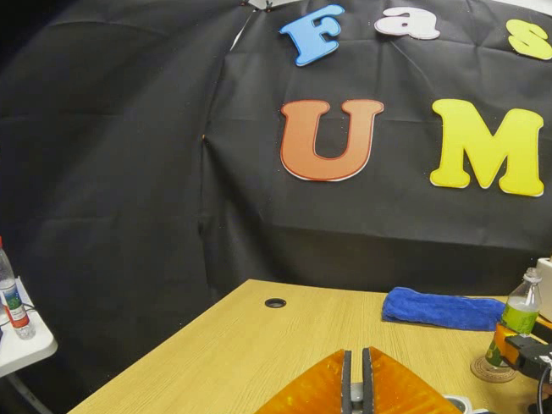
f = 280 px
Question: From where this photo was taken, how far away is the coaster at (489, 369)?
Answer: Approximately 239 millimetres.

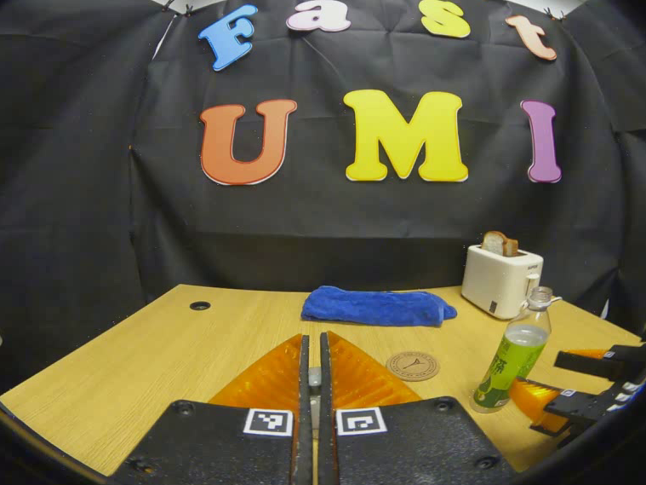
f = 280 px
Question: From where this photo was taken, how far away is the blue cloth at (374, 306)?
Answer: Approximately 560 millimetres.

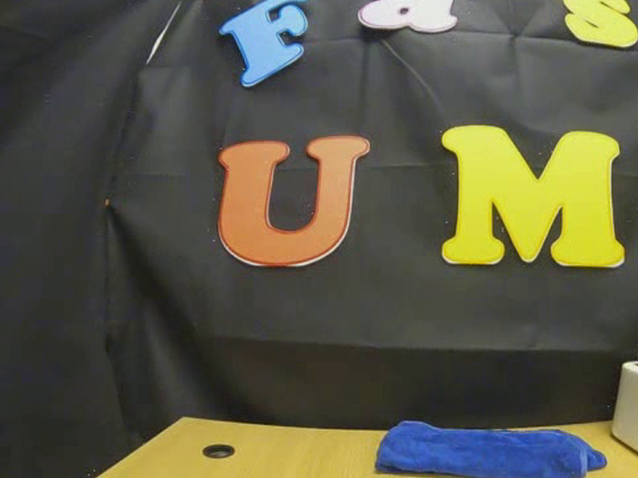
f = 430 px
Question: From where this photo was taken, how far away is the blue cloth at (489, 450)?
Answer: Approximately 477 millimetres.

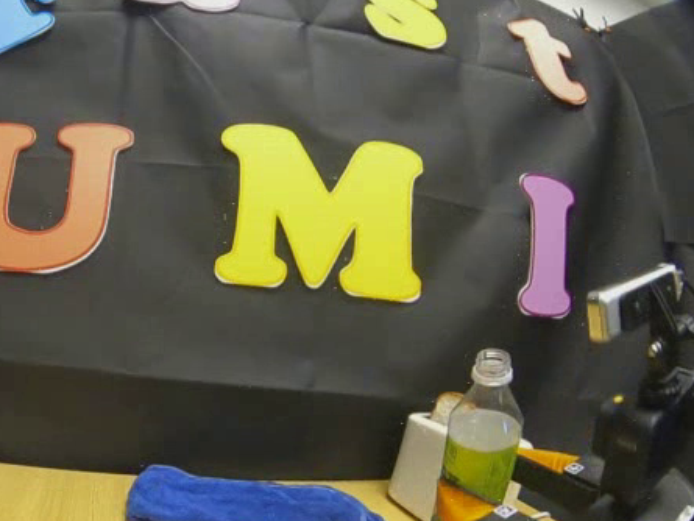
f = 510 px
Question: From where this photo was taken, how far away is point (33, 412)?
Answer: Approximately 558 millimetres.

